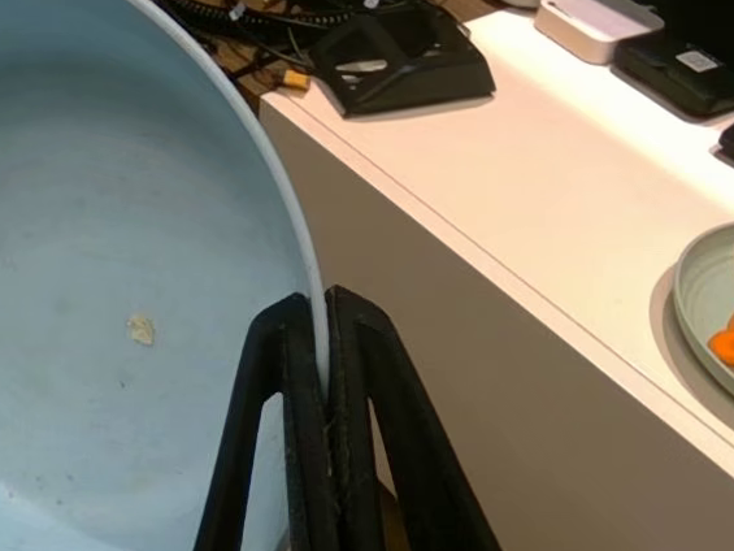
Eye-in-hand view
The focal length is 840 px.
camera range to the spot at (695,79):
30 inches
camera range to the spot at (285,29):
30 inches
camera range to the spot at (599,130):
29 inches
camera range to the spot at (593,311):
22 inches
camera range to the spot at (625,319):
22 inches
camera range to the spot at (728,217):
26 inches
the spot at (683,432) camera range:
20 inches
